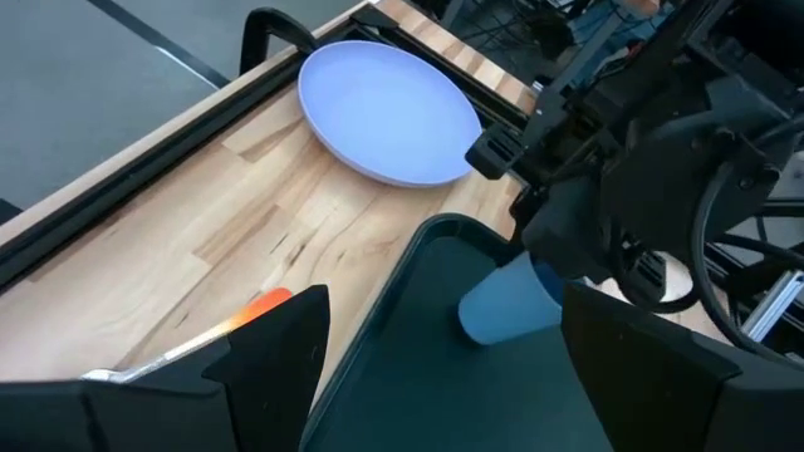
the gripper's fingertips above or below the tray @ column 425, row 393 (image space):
above
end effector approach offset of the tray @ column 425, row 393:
0.20 m
